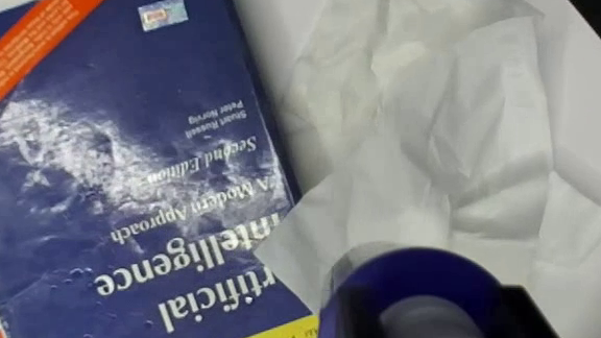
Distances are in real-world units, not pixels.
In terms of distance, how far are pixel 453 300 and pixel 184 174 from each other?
27.7cm

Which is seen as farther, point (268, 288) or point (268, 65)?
point (268, 65)

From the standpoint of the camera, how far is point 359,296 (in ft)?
0.51

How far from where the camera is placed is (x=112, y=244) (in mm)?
425

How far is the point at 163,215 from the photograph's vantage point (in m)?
0.43

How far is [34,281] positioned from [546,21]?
34.0 cm

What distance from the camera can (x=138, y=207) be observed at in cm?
42.7

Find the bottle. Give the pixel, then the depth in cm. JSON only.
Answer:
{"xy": [419, 268], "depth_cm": 17.7}

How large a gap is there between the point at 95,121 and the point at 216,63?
7.5cm

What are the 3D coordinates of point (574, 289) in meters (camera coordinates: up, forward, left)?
(-0.075, 0.474, -0.170)

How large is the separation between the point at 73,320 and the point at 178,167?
0.10 metres

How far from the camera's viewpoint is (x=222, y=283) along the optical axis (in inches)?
16.72

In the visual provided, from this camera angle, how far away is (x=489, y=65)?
0.45 m

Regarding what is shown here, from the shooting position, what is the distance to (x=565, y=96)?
0.48 metres

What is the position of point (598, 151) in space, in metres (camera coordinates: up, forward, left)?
(0.010, 0.479, -0.184)

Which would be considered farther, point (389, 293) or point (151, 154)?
point (151, 154)

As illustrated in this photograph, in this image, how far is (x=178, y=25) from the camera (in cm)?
43.4

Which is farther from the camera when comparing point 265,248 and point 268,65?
point 268,65
